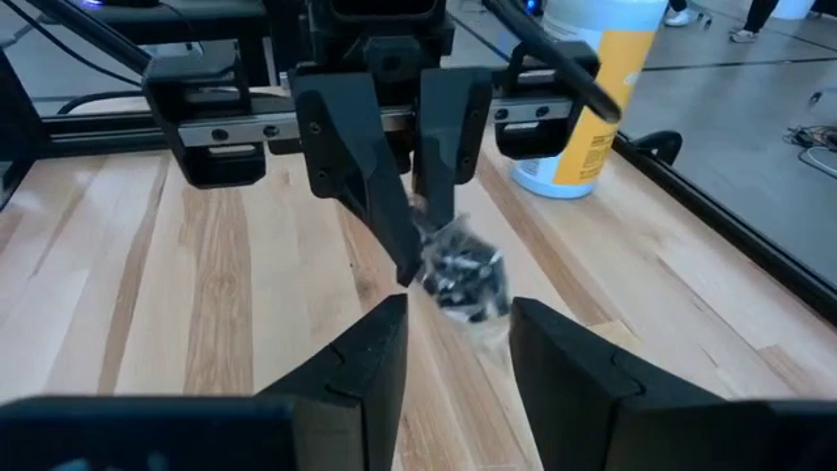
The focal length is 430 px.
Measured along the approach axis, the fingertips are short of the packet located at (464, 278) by 2 centimeters.
